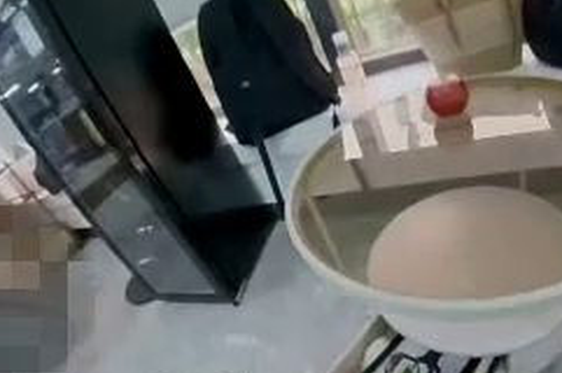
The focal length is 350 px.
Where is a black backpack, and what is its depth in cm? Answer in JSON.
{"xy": [271, 80], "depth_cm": 104.8}
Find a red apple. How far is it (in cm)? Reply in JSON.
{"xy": [446, 96], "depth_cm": 60.8}
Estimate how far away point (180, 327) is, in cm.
118.6
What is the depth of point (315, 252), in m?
0.517
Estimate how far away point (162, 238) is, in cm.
103.8
